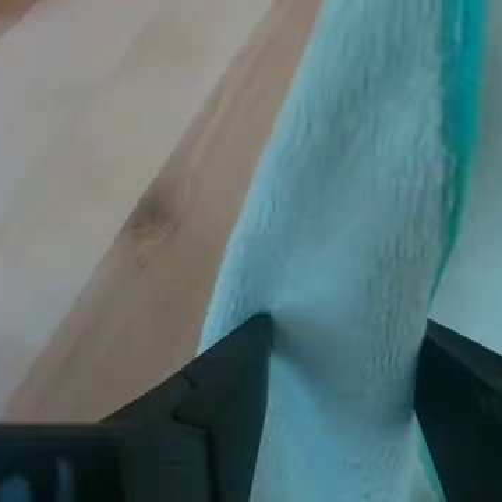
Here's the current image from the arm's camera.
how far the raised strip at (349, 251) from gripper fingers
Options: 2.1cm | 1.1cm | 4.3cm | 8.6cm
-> 2.1cm
